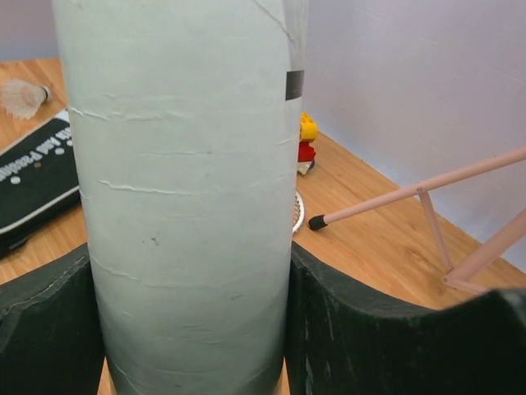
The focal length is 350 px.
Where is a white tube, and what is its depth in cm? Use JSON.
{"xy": [187, 164], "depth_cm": 7.1}
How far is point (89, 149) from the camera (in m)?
0.08
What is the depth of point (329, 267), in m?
0.10
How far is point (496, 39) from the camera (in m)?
0.53
